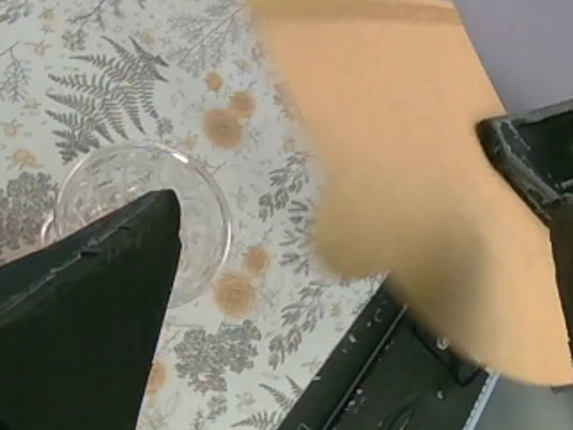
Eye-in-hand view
| TCP approach distance the filter at <402, 165> | 0.9 cm |
| side offset from the fingertips to the filter at <402, 165> | 0.9 cm to the right |
